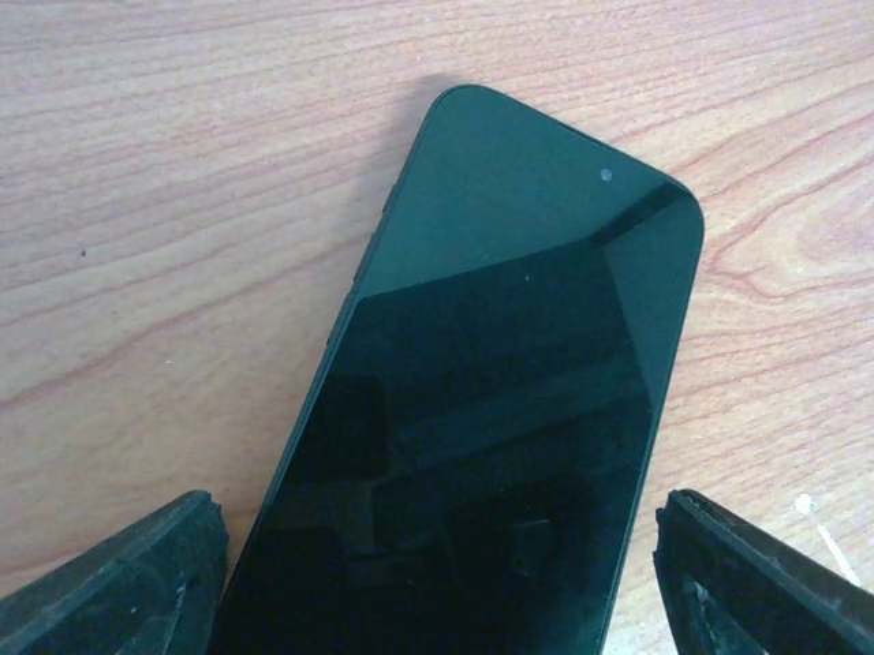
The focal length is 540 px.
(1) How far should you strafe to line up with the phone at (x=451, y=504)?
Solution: Right by 0.2 centimetres.
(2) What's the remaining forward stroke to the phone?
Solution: 0.8 centimetres.
